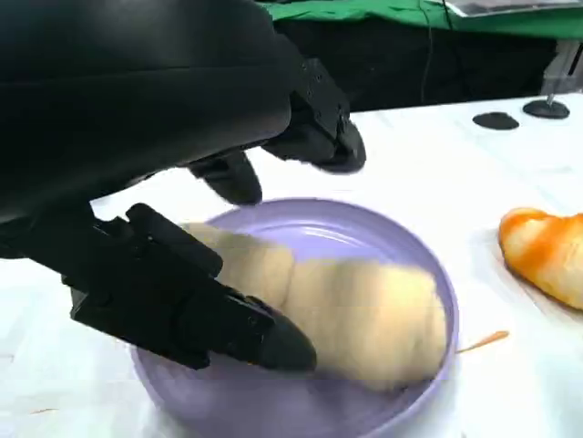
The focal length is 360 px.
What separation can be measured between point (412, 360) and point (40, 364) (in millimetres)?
223

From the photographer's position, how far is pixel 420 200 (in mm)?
344

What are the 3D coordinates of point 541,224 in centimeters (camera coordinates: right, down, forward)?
(17.2, 0.3, 25.0)

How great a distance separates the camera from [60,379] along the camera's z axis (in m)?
0.21

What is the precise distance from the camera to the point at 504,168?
1.262ft

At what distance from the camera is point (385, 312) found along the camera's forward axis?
0.563 feet

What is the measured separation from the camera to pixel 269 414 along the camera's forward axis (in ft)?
0.61

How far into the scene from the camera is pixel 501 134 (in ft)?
1.49

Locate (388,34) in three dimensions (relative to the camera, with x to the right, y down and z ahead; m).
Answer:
(0.186, -0.378, 0.721)

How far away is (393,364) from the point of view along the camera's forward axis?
16.9 centimetres

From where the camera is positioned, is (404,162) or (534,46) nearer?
(404,162)

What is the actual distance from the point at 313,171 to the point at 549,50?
68.6 centimetres

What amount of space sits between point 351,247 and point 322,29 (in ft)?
1.93

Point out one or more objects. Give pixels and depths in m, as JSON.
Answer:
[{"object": "plate", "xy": [414, 245], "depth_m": 0.259}, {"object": "towel", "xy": [364, 314], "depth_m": 0.173}]

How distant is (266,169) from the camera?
0.41m

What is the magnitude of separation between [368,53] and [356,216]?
1.860 feet

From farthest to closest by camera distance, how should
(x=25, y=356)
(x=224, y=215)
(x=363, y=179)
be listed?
(x=363, y=179)
(x=224, y=215)
(x=25, y=356)

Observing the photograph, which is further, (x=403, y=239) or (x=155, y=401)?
(x=403, y=239)
